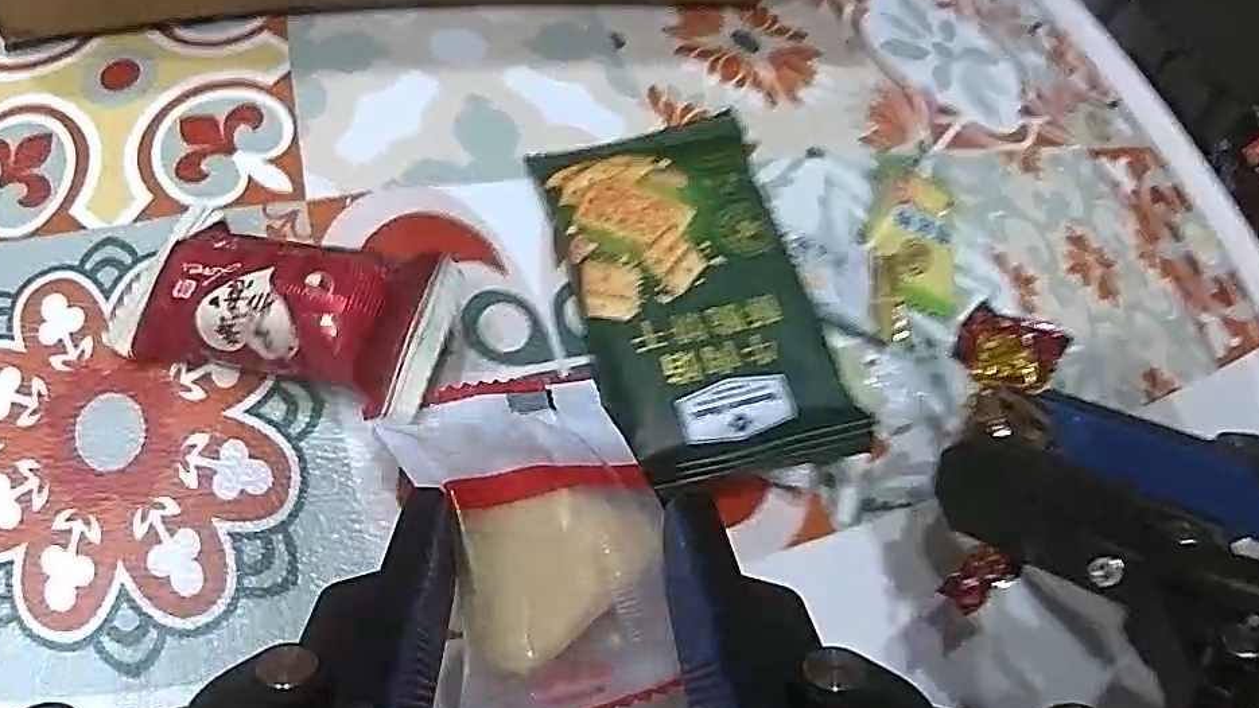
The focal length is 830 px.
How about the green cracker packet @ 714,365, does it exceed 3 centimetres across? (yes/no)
Yes
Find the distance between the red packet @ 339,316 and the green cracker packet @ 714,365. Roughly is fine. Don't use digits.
Seven centimetres
